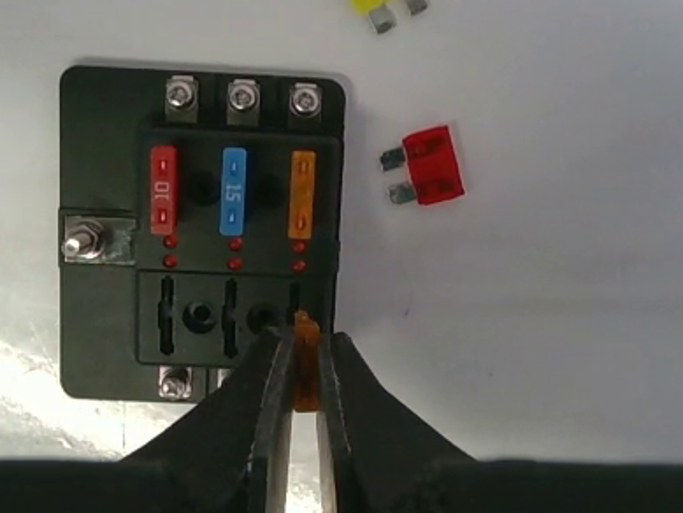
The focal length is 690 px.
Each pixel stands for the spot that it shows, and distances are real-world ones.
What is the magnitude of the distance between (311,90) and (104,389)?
94 millimetres

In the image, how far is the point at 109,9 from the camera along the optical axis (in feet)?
0.56

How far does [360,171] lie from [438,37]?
39 millimetres

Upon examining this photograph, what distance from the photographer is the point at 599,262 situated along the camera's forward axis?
18.9 cm

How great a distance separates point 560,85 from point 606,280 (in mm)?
54

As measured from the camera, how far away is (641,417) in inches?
7.77

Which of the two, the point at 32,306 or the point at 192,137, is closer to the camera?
the point at 192,137

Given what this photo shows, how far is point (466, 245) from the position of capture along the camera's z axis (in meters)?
0.19

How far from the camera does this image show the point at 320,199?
0.538 ft

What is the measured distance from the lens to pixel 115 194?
171mm

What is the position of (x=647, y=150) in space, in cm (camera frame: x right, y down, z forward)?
(8.1, -2.8, 18.6)

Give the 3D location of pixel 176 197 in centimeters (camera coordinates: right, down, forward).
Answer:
(-3.8, -1.3, 15.6)

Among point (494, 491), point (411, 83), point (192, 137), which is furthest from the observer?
point (411, 83)

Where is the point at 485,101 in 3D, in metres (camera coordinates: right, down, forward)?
(0.037, -0.040, 0.180)

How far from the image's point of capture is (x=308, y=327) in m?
0.14

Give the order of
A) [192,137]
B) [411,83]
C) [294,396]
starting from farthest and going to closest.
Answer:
[411,83] → [192,137] → [294,396]

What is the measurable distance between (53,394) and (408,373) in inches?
3.81

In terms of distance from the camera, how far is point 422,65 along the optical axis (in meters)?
0.18

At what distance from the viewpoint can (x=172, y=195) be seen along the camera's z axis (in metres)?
0.15

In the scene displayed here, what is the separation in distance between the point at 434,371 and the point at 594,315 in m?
0.05

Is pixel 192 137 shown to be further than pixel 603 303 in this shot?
No

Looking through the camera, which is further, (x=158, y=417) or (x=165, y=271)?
(x=158, y=417)

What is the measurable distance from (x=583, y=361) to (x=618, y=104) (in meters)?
0.07
